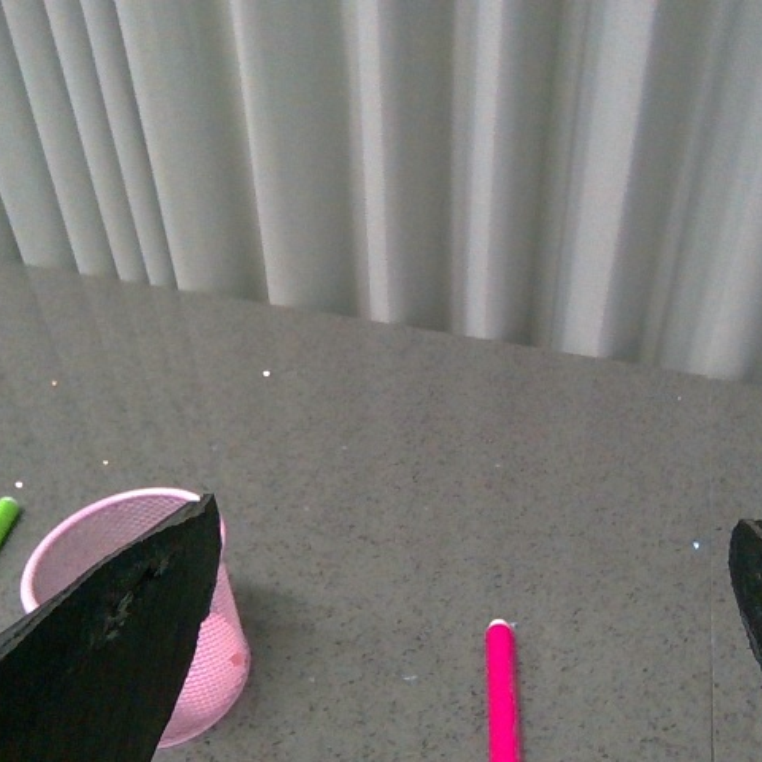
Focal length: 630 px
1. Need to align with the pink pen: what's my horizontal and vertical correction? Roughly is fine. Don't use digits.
right four centimetres, down twenty-four centimetres
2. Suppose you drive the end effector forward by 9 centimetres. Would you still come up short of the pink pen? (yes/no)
yes
